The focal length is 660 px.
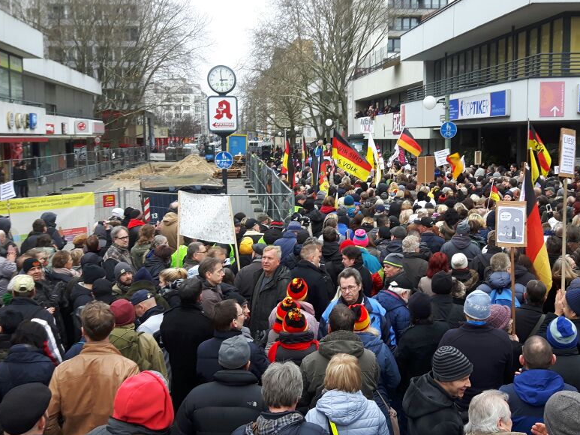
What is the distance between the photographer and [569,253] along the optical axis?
916 cm

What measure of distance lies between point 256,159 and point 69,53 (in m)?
35.2

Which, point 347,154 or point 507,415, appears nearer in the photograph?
point 507,415

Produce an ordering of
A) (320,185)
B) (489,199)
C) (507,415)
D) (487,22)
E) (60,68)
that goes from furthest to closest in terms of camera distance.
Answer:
(60,68) → (487,22) → (320,185) → (489,199) → (507,415)

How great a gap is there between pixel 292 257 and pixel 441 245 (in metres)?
2.20

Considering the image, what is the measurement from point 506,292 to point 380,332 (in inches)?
58.9

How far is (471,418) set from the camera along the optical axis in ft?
11.7

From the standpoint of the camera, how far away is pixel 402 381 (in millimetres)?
5834

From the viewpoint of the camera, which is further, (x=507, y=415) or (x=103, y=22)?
(x=103, y=22)

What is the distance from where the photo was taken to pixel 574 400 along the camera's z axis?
10.8 ft

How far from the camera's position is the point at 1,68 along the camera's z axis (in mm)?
35476

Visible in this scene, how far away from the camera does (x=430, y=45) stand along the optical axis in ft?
119

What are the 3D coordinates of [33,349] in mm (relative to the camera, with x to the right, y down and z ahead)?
(-1823, 939, 4928)

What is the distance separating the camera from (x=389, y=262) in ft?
25.5

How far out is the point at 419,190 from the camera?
15327mm

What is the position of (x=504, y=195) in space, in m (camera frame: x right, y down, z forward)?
(4.98, -0.51, 15.08)

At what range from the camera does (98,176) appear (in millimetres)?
46271

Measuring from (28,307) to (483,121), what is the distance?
25916 mm

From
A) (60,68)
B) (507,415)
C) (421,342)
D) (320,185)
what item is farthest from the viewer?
(60,68)

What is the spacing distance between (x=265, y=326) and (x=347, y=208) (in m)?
6.25

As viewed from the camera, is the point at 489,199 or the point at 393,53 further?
the point at 393,53

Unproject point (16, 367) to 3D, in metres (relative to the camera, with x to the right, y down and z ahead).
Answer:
(-1.90, 1.04, 4.83)

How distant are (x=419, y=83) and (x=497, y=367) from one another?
43535 millimetres
